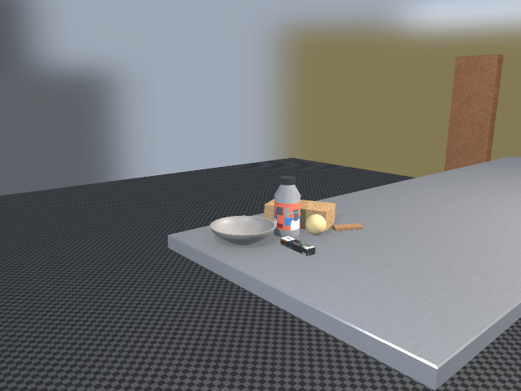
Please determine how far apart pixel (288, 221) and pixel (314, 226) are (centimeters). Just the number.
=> 5.3
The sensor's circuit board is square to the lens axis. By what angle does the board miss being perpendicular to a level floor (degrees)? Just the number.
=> 13
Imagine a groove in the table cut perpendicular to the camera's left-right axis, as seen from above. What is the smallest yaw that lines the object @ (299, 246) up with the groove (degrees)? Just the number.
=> 36
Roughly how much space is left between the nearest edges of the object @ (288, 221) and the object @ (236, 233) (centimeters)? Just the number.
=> 1.1
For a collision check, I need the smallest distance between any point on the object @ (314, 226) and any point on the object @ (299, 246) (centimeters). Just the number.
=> 5.6
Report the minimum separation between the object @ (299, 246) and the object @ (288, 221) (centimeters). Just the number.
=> 3.1
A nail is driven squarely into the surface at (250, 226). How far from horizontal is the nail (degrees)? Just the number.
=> 51
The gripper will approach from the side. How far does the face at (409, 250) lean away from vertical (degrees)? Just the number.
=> 90
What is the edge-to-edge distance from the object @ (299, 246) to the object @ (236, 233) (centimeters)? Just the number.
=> 1.9
